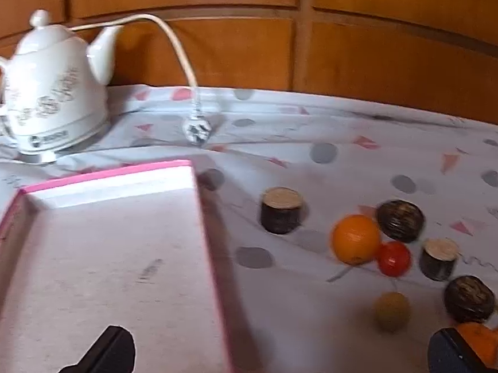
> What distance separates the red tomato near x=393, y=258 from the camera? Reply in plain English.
Roughly 26.5 centimeters from the viewpoint.
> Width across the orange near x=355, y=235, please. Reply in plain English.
roughly 3.9 centimeters
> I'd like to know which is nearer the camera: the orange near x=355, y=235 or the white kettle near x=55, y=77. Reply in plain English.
Going with the orange.
